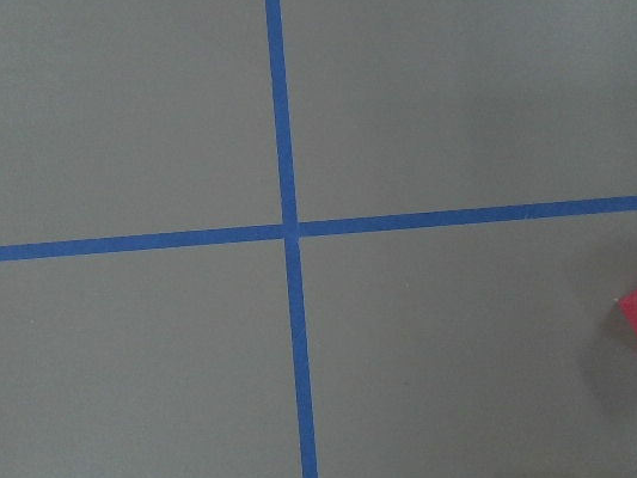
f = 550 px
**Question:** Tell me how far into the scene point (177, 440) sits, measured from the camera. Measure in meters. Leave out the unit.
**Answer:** 0.367

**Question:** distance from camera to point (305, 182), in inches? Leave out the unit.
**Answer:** 14.7

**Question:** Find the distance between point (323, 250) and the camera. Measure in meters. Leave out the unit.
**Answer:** 0.373

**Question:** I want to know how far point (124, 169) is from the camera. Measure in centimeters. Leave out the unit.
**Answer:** 36.9

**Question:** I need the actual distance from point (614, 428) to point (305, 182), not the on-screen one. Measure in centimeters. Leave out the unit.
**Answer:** 26.6

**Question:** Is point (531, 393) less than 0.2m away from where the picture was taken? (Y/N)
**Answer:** N

